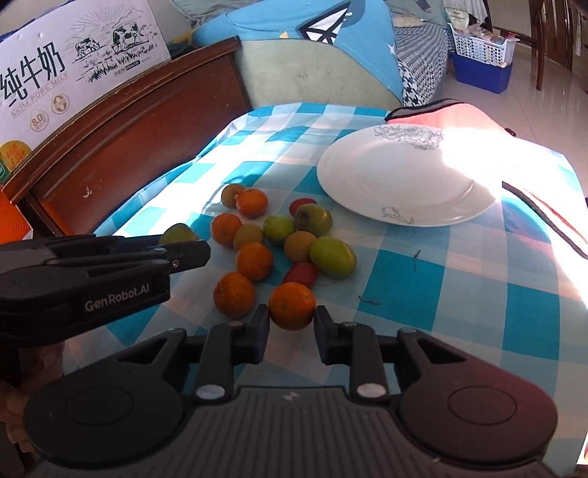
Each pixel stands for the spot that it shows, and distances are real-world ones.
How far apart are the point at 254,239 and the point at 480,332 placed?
0.196 metres

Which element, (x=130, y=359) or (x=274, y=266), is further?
(x=274, y=266)

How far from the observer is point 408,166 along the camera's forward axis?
27.8cm

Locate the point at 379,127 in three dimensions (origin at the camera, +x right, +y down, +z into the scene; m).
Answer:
(0.121, -0.162, 0.334)

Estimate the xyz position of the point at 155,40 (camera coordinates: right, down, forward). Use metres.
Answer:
(-0.242, -0.371, 0.342)

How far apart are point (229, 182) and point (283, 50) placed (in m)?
0.296

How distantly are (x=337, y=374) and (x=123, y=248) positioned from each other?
0.167 meters

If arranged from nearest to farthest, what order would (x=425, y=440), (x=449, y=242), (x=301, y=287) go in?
(x=425, y=440) → (x=301, y=287) → (x=449, y=242)

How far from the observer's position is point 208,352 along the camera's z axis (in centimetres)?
7.4

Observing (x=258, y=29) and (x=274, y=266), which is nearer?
(x=274, y=266)

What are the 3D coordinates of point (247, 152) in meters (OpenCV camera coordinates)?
(-0.065, -0.147, 0.404)

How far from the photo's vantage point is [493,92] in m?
1.123

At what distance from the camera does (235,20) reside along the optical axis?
1.295 ft

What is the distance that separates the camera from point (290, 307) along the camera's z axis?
0.453 feet

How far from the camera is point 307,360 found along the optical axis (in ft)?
0.568

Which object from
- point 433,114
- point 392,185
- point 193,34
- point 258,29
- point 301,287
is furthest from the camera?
point 193,34

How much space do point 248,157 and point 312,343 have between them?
0.983ft

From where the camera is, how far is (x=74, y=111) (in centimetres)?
27.3

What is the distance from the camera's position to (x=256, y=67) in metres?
0.468

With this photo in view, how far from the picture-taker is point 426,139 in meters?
0.301

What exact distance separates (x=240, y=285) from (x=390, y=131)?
0.924 ft

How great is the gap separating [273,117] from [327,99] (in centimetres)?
11.1

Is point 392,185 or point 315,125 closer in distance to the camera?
point 392,185
